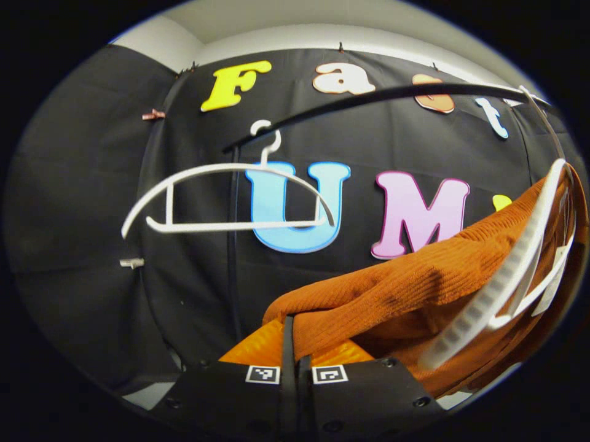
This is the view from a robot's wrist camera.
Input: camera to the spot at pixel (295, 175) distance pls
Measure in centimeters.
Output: 60.4 centimeters
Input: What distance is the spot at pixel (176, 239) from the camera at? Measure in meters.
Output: 0.658 meters
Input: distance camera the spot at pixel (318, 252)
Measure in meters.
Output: 0.585 meters
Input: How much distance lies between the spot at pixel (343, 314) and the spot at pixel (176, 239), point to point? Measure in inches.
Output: 29.0 inches
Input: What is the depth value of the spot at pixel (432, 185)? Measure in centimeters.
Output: 51.4 centimeters
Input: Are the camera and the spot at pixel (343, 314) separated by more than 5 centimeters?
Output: yes
